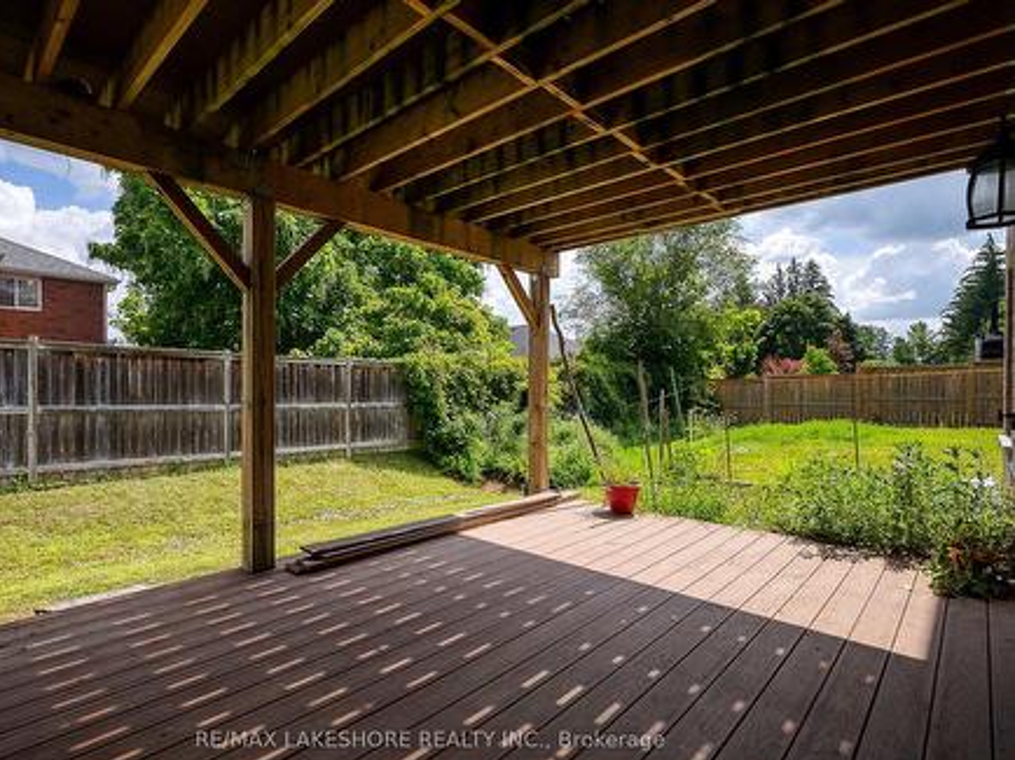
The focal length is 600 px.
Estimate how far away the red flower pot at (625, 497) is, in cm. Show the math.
Edges: (606, 493), (639, 493)
Physical size ~ 28.1 cm
Size in pixels = 639 - 606 = 33 px
Depth = focal length * physical size / size in pixels = 600 * 28.1 / 33 = 510.9 cm
